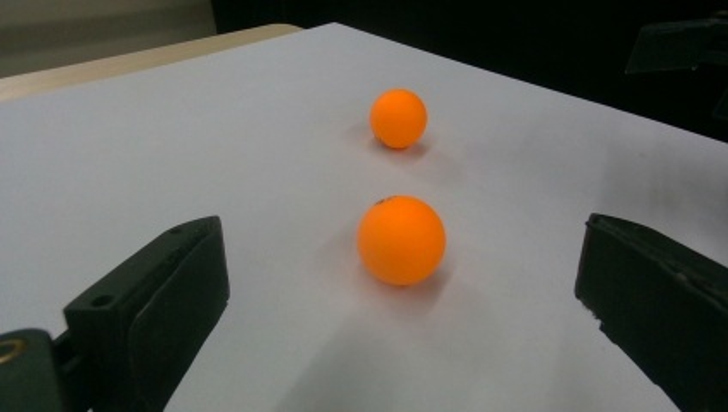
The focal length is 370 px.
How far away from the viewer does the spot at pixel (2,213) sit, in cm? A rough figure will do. 19 centimetres, roughly.
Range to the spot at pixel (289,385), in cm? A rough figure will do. Roughly 14 centimetres.
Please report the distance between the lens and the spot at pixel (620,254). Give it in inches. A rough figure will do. That's 3 inches.
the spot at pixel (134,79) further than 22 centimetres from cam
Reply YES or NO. YES.
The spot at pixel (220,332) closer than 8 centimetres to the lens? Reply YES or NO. NO.
